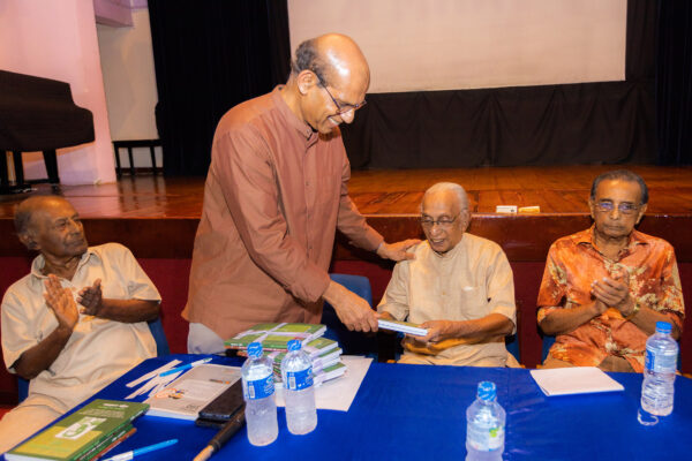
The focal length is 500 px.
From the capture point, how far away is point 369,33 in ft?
24.5

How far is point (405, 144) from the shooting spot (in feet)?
25.2

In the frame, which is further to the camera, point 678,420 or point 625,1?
point 625,1

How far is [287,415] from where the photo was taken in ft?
4.25

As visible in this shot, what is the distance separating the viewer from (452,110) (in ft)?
24.2

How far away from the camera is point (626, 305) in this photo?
1.73 metres

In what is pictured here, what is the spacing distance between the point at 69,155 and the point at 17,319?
4.87 meters

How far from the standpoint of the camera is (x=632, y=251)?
2.11 metres

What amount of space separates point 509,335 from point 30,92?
4.95m

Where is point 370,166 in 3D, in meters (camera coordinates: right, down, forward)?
(0.39, -1.01, 7.87)

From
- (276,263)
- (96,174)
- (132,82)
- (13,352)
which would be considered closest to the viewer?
(276,263)

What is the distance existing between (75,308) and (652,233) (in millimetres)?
2856

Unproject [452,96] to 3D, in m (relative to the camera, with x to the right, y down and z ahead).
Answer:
(1.57, -1.97, 7.34)

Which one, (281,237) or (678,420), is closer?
(678,420)

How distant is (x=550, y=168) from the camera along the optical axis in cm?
664

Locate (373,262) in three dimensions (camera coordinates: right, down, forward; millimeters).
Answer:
(167, 195, 3070)

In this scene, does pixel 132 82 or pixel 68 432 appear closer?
pixel 68 432

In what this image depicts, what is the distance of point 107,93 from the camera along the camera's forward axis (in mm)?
9039

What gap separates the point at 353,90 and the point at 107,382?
1.66 meters

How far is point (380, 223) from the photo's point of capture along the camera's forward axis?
303 centimetres

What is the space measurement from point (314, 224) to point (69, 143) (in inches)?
172

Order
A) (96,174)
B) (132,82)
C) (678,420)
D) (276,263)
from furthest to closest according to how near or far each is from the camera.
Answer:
(132,82) → (96,174) → (276,263) → (678,420)

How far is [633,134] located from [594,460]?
6.91m
